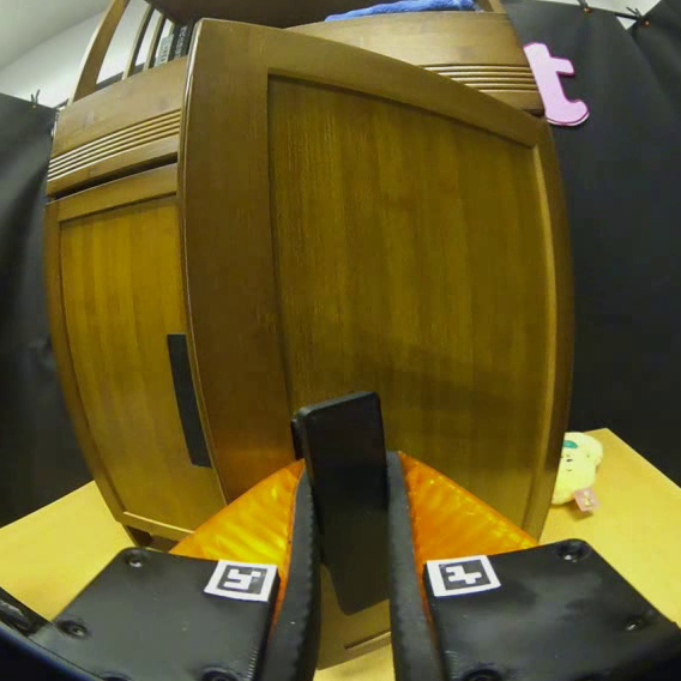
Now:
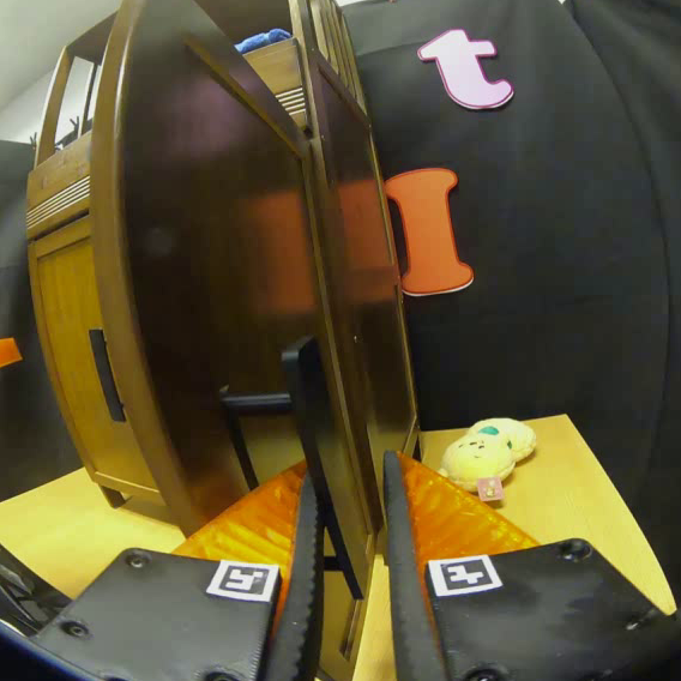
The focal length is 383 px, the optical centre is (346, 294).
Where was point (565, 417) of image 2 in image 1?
[607, 430]
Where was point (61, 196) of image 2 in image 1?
[123, 138]
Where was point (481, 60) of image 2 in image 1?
[561, 77]
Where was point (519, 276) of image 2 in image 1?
[585, 293]
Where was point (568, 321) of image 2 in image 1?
[623, 340]
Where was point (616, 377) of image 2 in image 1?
[656, 393]
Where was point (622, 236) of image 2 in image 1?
[673, 262]
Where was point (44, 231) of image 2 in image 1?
[84, 186]
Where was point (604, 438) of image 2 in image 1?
[639, 451]
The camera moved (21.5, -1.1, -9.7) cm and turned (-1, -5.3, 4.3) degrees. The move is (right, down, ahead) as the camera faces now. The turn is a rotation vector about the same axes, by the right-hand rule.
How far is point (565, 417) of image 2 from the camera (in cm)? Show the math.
Match in image 1: (607, 430)
Lens distortion: too large to triangulate
Depth by eye ≈ 75.3 cm
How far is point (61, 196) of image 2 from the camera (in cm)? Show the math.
Match in image 1: (123, 138)
Lens distortion: too large to triangulate
Depth by eye ≈ 46.5 cm
